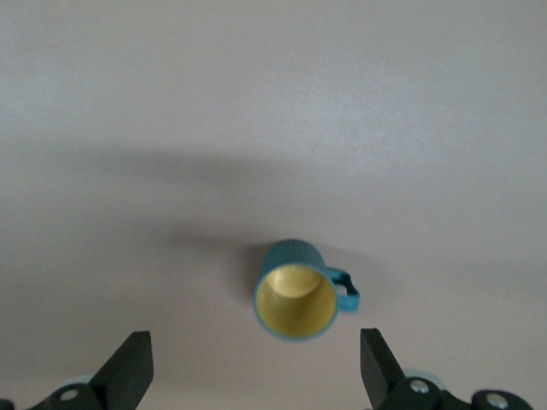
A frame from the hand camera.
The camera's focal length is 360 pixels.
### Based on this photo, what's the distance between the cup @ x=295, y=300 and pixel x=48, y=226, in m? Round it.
Approximately 0.32 m

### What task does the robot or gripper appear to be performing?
The gripper appears to be approaching a mug, possibly in order to pick it up.

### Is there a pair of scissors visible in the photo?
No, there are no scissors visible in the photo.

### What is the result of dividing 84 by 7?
The result of dividing 84 by 7 is 12.

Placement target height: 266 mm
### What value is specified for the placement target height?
The placement target height is specified as 266 mm.

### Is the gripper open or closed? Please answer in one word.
Open

